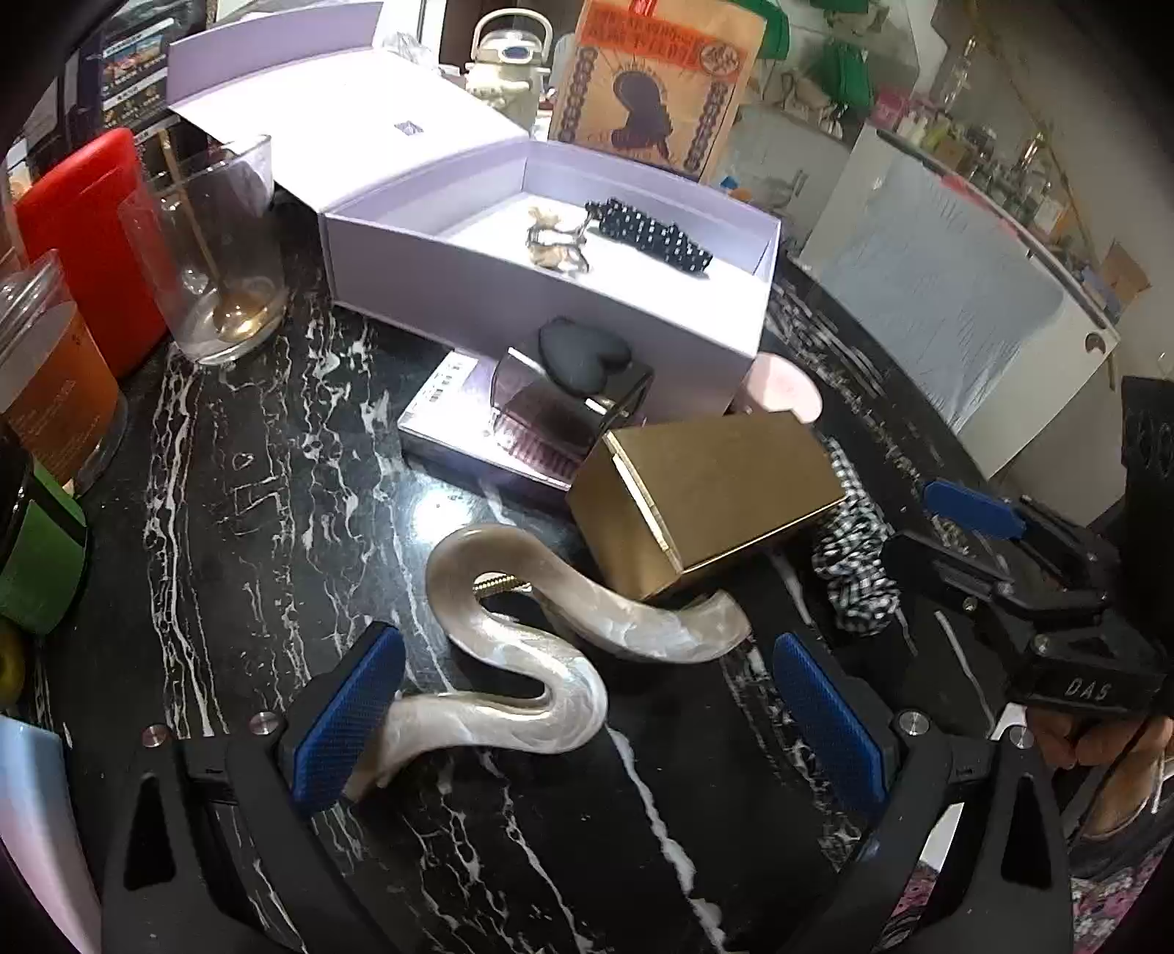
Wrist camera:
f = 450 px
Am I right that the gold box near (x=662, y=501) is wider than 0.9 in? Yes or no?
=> Yes.
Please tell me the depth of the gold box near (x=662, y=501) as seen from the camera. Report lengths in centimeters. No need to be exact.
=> 12 cm.
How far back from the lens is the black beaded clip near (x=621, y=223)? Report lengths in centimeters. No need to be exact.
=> 29 cm.
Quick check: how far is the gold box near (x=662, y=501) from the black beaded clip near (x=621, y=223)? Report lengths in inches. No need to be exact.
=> 10 in.
